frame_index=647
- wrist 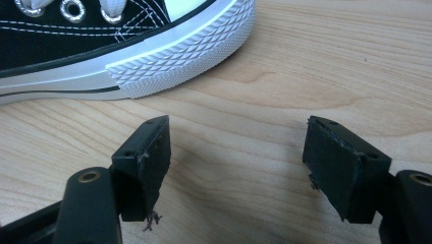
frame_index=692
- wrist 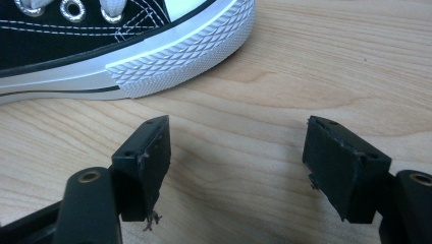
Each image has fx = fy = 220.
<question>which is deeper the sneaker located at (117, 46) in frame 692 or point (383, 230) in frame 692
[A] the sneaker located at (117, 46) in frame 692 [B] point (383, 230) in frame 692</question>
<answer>[A]</answer>
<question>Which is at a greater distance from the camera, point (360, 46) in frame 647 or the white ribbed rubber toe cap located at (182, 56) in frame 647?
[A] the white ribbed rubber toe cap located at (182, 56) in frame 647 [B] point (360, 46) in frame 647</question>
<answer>[B]</answer>
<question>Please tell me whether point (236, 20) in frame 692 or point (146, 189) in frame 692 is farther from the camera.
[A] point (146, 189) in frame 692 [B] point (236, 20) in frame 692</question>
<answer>[B]</answer>
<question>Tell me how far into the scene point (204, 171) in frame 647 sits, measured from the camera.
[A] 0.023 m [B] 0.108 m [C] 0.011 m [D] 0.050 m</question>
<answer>[B]</answer>
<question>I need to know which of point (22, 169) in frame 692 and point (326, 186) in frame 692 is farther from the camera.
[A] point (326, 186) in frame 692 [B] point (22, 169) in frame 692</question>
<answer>[B]</answer>
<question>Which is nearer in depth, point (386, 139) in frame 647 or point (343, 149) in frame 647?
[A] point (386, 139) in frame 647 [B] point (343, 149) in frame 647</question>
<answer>[B]</answer>
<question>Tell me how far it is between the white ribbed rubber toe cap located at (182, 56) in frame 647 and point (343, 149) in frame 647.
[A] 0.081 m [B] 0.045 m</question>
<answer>[A]</answer>
